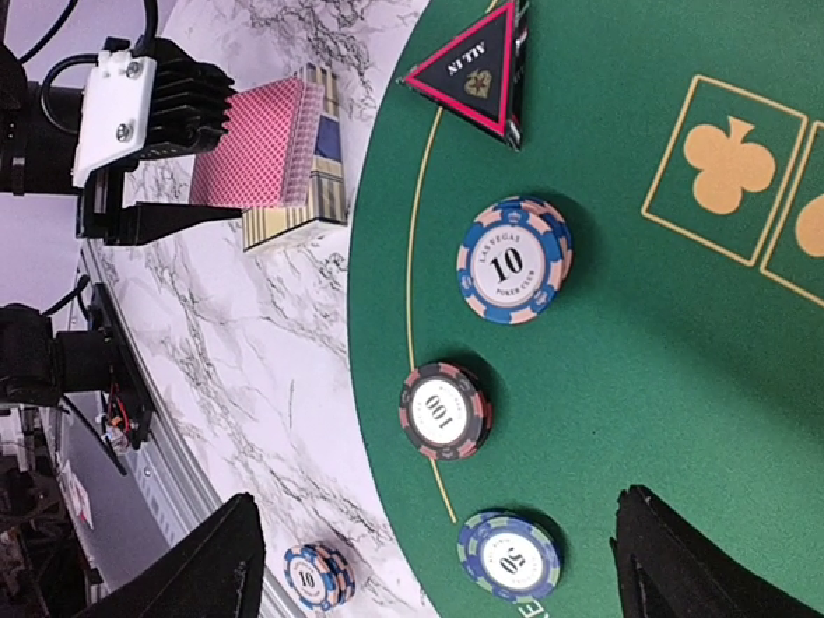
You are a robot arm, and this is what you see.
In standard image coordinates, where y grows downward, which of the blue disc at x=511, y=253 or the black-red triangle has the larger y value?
the blue disc
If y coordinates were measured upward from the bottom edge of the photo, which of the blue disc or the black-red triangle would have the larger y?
the black-red triangle
